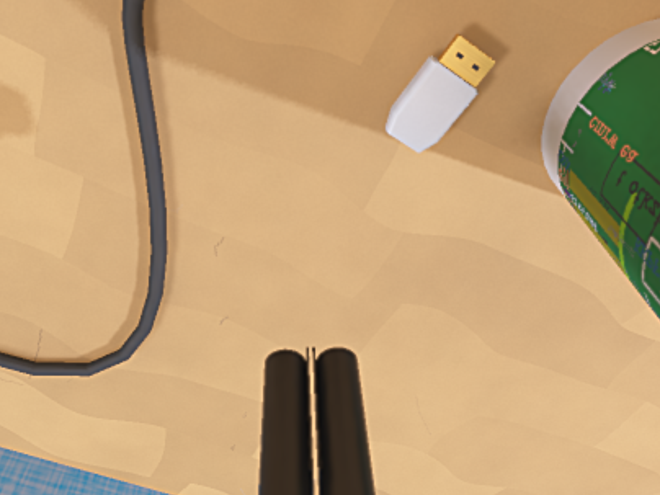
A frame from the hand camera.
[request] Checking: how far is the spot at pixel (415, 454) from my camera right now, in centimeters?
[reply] 28.2
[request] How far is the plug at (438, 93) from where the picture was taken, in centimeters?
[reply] 17.7
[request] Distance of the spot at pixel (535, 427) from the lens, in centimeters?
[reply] 27.3
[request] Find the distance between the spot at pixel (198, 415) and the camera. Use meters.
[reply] 0.262
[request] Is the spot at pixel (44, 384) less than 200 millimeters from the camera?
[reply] no
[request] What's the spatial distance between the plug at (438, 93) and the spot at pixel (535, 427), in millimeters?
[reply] 173
